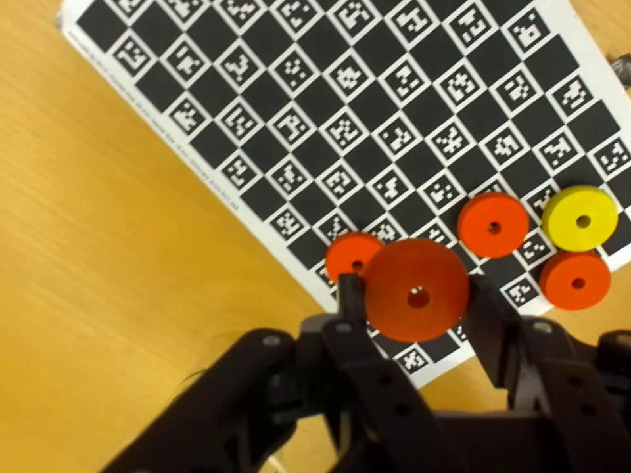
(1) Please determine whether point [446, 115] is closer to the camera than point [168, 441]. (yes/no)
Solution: No
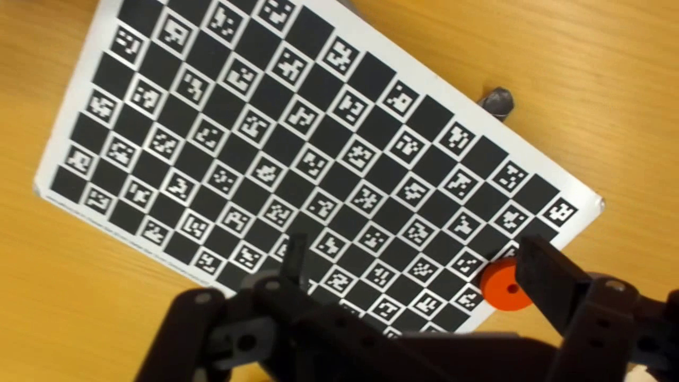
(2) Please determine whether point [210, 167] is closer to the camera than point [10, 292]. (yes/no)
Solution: Yes
